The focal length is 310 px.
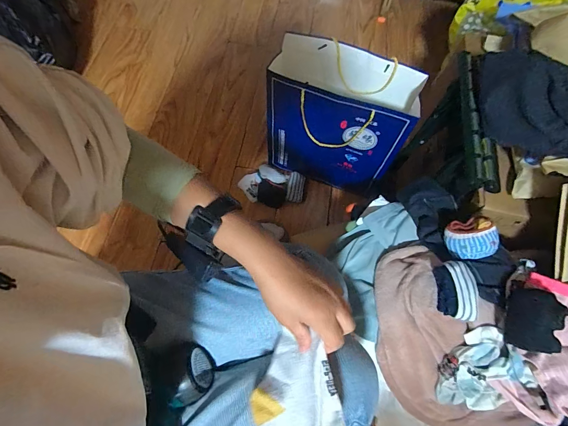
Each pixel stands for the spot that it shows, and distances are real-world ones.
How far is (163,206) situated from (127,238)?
59.7cm

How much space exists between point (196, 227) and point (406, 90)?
579mm

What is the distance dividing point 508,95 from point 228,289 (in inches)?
21.20

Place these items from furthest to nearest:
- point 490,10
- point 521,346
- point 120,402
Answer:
point 490,10 > point 521,346 > point 120,402

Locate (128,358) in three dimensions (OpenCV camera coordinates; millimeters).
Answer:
(-129, 121, 258)

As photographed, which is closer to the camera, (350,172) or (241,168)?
(350,172)

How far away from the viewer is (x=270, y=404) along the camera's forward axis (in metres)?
0.357

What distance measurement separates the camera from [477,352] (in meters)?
0.495

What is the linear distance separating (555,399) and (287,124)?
0.679 m

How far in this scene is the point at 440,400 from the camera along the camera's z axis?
1.687 feet

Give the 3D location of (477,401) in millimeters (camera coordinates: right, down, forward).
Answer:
(318, 310, 509)

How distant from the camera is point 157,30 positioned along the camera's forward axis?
1155 mm

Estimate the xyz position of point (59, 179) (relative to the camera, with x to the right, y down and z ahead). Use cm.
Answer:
(-17.0, -2.5, 23.5)

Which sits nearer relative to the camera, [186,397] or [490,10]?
[186,397]

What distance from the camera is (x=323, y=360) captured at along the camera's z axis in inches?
13.34

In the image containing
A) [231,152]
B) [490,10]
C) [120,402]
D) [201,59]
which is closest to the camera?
[120,402]

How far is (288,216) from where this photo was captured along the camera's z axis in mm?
895

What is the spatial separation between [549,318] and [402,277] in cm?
21.2

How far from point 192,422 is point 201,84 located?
3.305ft

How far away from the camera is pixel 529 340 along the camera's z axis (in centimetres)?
46.8

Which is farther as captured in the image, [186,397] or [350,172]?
[350,172]

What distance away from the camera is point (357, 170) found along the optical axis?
0.814 meters

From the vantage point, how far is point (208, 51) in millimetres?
1141
